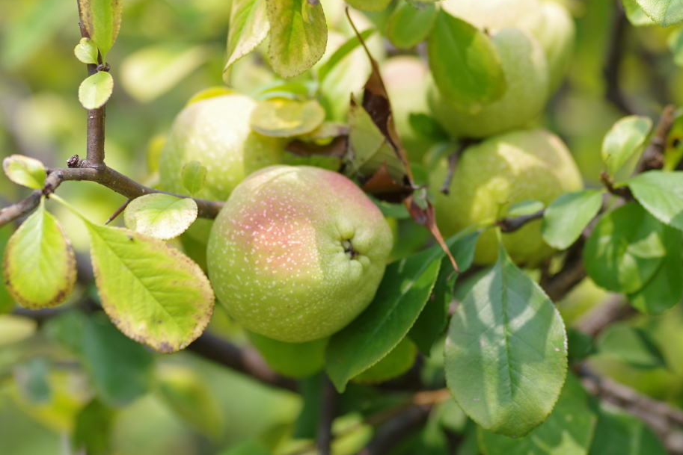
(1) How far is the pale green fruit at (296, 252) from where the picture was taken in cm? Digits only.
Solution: 27.8
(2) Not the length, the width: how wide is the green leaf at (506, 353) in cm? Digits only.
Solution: 3.5
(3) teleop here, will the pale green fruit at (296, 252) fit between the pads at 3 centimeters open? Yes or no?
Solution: No
